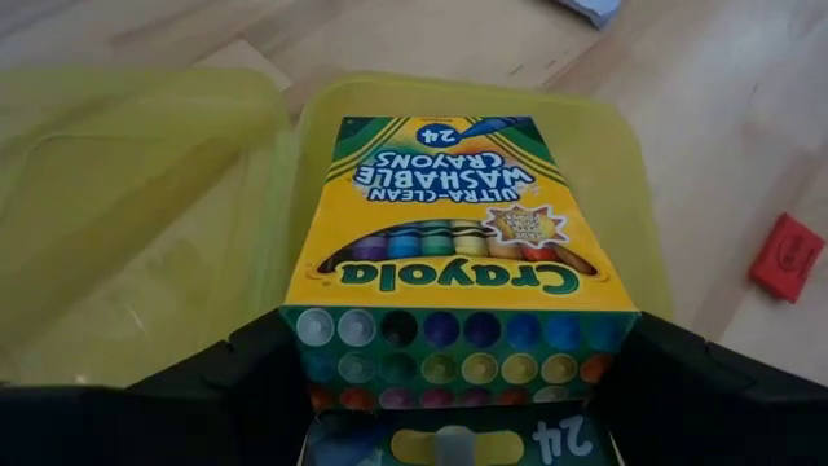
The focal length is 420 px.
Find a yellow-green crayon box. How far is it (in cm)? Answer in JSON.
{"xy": [458, 304], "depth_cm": 7.9}
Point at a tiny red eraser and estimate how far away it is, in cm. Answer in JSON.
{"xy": [792, 247], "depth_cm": 20.5}
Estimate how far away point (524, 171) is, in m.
0.125
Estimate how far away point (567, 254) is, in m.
0.094
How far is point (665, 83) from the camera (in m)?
0.248
